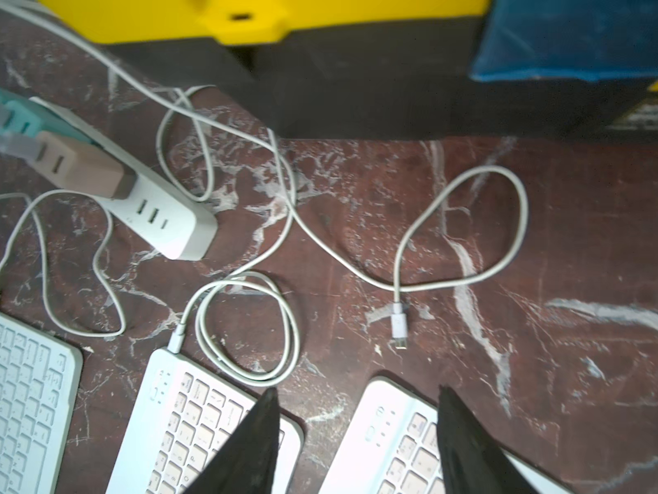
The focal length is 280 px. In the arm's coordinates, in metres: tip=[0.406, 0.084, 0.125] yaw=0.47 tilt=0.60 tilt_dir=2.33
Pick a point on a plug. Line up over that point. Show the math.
Plug: pixel (74, 163)
Going straight down, the gripper lands at: (387, 334)
Gap right in the image ≈ -0.204 m
Gap up in the image ≈ 0.108 m
Image right, in the arm's axes = (cos(yaw), sin(yaw)) = (cos(0.47), sin(0.47)) = (0.892, 0.453)
Image up, in the arm's axes = (-sin(yaw), cos(yaw)) = (-0.453, 0.892)
Move = gap right × image right + gap up × image up = -0.204 × (0.892, 0.453) + 0.108 × (-0.453, 0.892) = (-0.231, 0.004) m
Target = tip + move = (0.406, 0.084) + (-0.231, 0.004) = (0.175, 0.088) m
Length of the move = √((-0.231)² + 0.004²) = 0.231 m
Lined up before the move (within 0.02 m)? 0.231 ≥ 0.02, so no
